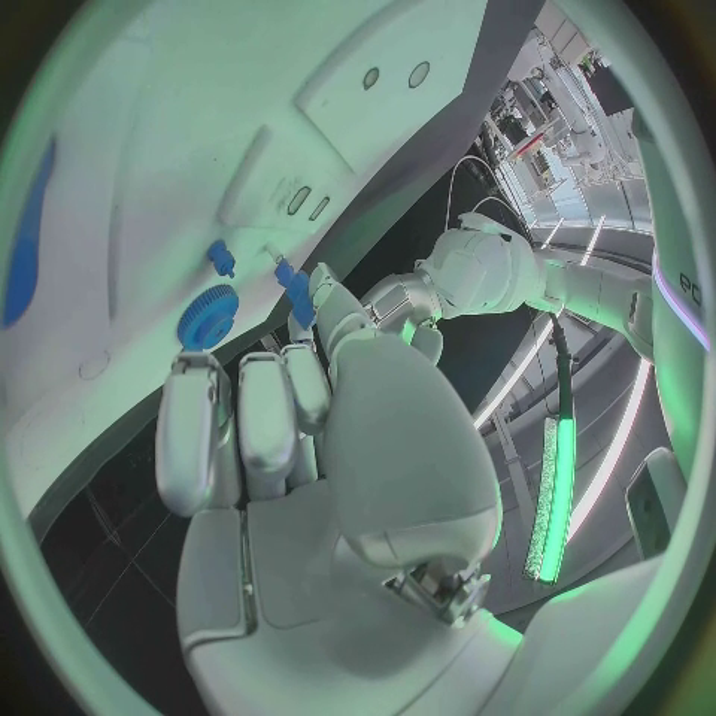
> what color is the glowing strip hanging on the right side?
Bright green
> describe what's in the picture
A fisheye view of a white robot hand reaching over a pale table with small blue gear-like parts, with another robot arm and a lit-up room in the background.
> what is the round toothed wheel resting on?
It's on the pale, light-colored table surface.
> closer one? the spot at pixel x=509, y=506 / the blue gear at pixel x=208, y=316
The blue gear at pixel x=208, y=316.
